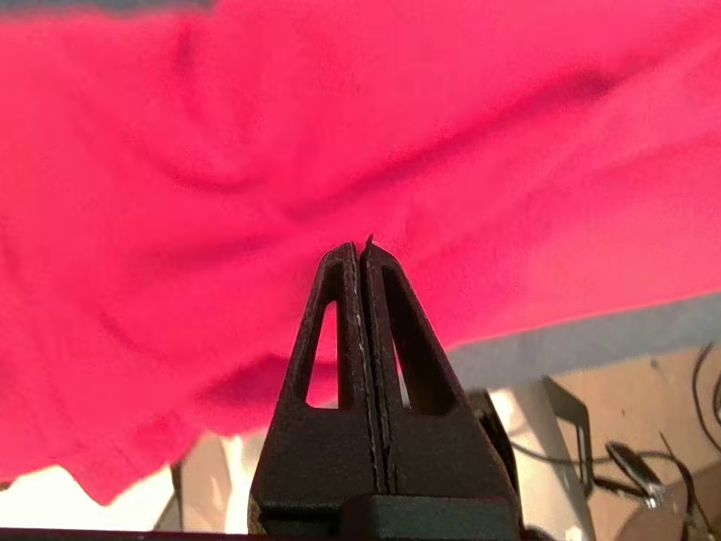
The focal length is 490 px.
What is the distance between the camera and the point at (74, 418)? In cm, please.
That's 13.9 centimeters.
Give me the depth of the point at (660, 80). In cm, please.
It's 16.9 centimeters away.
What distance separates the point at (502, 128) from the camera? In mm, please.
Estimated at 158 millimeters.
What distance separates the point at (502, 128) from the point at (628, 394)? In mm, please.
Close to 922 millimeters.
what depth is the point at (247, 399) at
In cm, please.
16.0 centimeters.
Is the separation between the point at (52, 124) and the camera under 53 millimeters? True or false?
False
